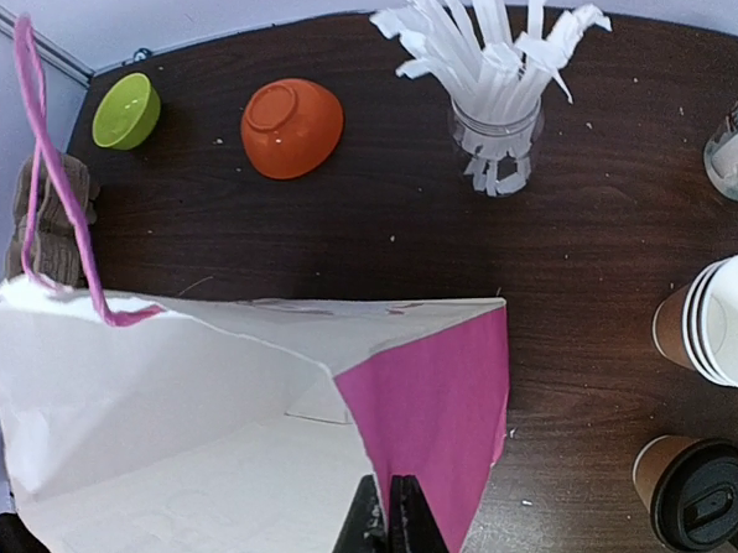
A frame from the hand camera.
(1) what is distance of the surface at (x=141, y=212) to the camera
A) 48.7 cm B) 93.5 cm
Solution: A
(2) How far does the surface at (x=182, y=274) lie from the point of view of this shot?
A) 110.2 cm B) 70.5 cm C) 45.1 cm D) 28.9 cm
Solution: C
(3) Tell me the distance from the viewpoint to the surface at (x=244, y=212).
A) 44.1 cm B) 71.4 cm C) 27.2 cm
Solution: A
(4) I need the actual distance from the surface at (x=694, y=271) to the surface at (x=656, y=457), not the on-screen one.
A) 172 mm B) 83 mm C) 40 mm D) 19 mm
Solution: A
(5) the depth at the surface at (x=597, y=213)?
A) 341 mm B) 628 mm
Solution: A
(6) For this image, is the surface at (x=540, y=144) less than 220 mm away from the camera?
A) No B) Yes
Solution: A
